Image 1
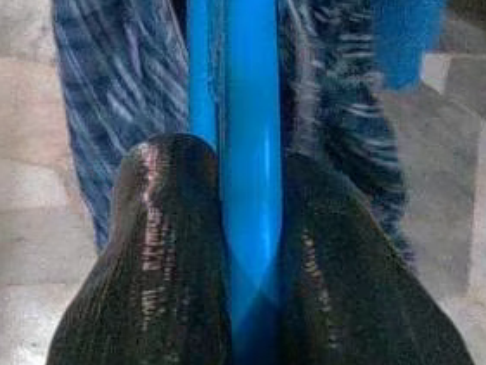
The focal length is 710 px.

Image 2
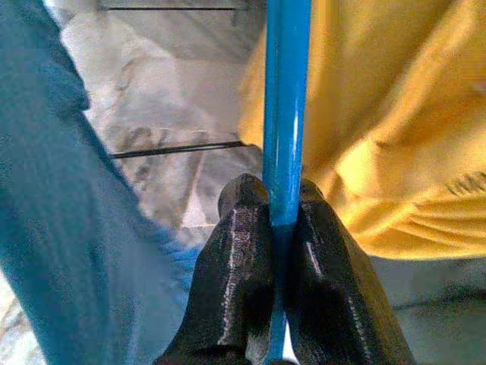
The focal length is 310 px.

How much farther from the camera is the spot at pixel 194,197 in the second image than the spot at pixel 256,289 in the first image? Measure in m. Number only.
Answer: 0.756
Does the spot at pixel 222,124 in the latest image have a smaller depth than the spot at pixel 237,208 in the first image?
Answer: No
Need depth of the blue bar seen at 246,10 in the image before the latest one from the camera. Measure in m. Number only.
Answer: 0.085
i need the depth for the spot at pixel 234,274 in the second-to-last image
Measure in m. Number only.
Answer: 0.072
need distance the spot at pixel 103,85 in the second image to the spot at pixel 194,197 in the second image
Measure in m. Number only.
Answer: 0.454
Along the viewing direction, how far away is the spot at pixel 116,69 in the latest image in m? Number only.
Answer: 0.969
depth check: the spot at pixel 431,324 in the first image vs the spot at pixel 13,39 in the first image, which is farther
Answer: spot at pixel 13,39 in the first image
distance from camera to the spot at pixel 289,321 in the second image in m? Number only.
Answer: 0.071
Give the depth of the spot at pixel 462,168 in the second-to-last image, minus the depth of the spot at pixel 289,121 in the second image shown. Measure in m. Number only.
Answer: 1.008
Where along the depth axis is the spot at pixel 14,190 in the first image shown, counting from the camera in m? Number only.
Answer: 0.993
